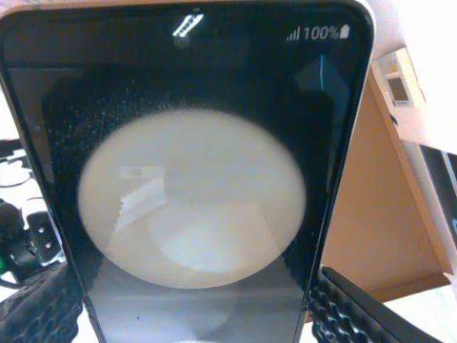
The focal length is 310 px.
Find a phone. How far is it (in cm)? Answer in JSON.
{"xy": [185, 101], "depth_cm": 6.3}
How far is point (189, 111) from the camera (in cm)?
6.4
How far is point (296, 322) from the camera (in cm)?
9.8
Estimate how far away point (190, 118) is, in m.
0.065
